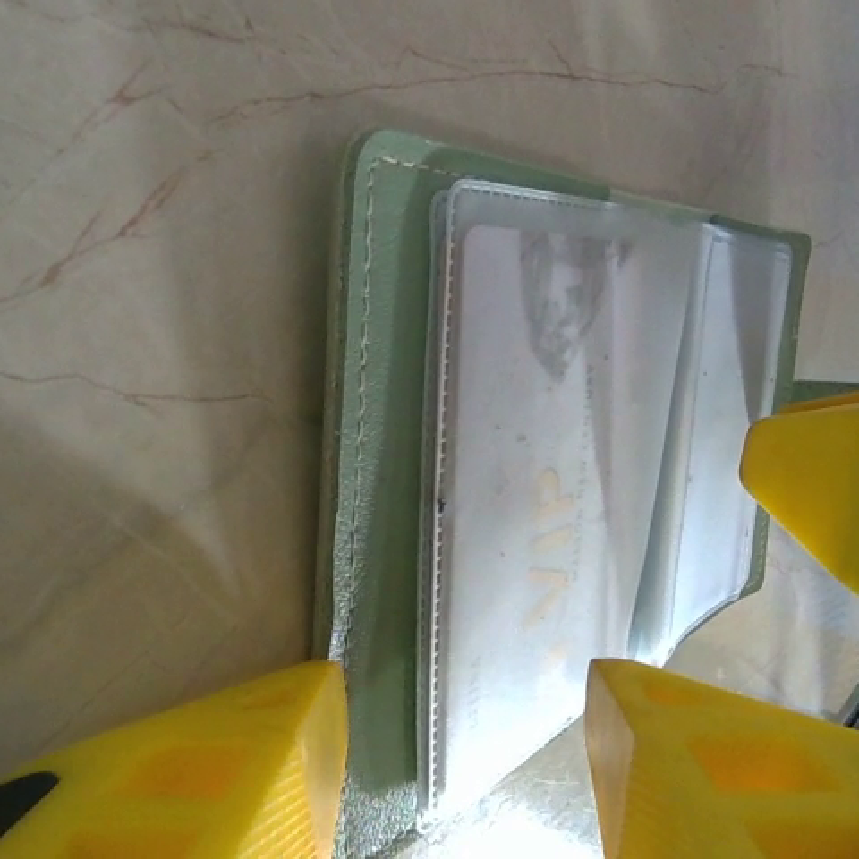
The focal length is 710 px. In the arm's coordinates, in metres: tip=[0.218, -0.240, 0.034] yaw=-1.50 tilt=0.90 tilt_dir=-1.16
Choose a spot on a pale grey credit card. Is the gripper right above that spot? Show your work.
Pale grey credit card: at (550, 539)
Spot straight below the gripper: (414, 674)
Error right in the picture ~ 0.029 m
Error up in the picture ~ 0.013 m
Picture right, in the arm's axes = (cos(yaw), sin(yaw)) = (cos(-1.50), sin(-1.50)) = (0.071, -0.997)
Picture up, in the arm's axes = (-sin(yaw), cos(yaw)) = (0.997, 0.071)
Move = error right * picture right + error up * picture up = 0.029 * (0.071, -0.997) + 0.013 * (0.997, 0.071) = (0.015, -0.028) m
New position = tip + move = (0.218, -0.240) + (0.015, -0.028) = (0.233, -0.268) m
Length of the move = sqrt(0.015**2 + (-0.028)**2) = 0.032 m
Lined up (within 0.02 m)? 0.032 >= 0.02, so no
